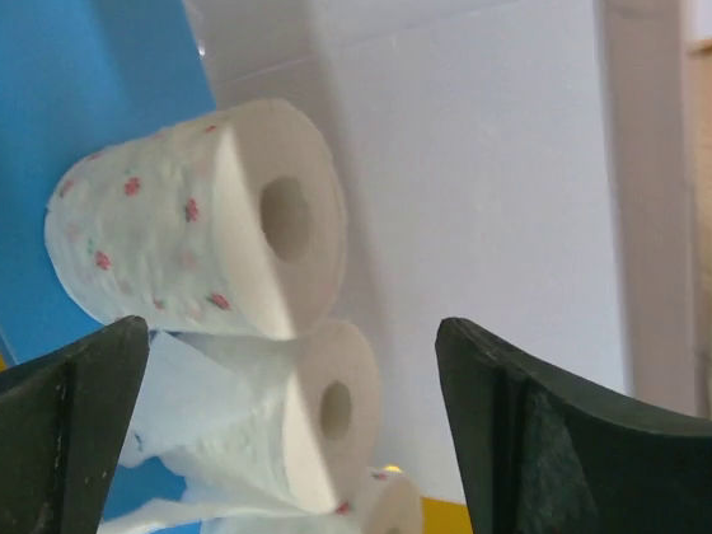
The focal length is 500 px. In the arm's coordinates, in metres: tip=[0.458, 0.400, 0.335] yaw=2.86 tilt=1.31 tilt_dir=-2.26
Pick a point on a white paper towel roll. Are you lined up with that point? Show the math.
White paper towel roll: pixel (200, 225)
Spot straight below the gripper: (14, 343)
Offset right in the image ≈ 0.012 m
Offset up in the image ≈ 0.043 m
Image right, in the arm's axes = (cos(yaw), sin(yaw)) = (cos(2.86), sin(2.86)) = (-0.961, 0.278)
Image up, in the arm's axes = (-sin(yaw), cos(yaw)) = (-0.278, -0.961)
Move = offset right * image right + offset up * image up = 0.012 * (-0.961, 0.278) + 0.043 * (-0.278, -0.961) = (-0.023, -0.038) m
Goal = tip + move = (0.458, 0.400) + (-0.023, -0.038) = (0.435, 0.362) m
Length of the move = sqrt((-0.023)^2 + (-0.038)^2) = 0.044 m
Lined up (within 0.02 m)? 0.044 >= 0.02, so no
